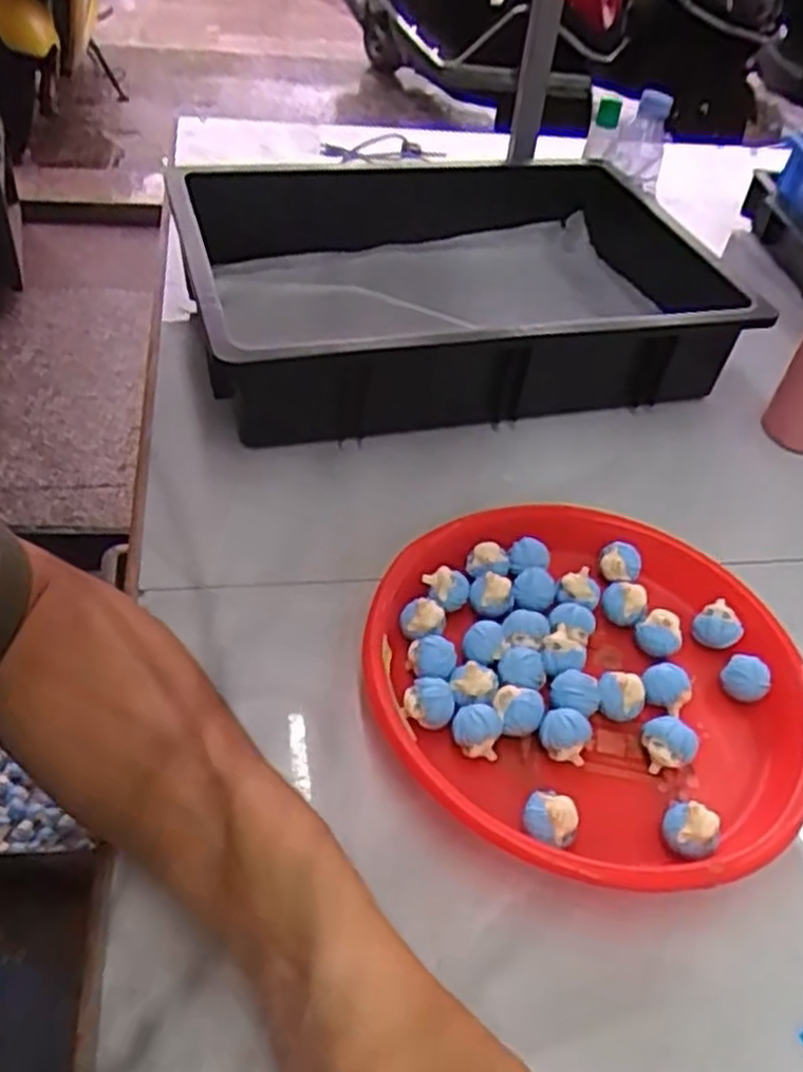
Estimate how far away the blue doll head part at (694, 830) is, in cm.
42.3
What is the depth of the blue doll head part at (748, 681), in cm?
49.7
